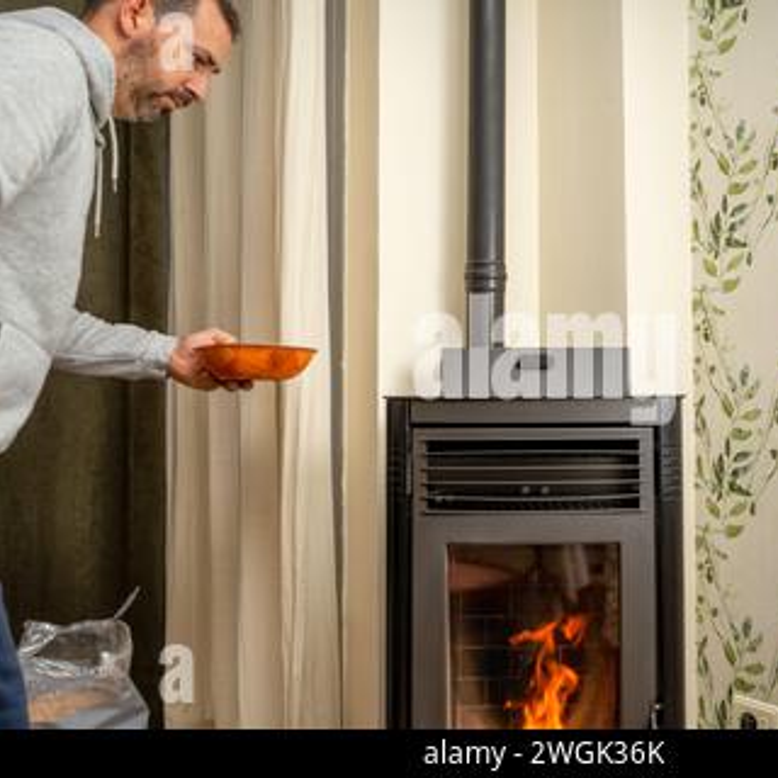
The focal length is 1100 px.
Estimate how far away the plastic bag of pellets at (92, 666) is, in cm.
227.9
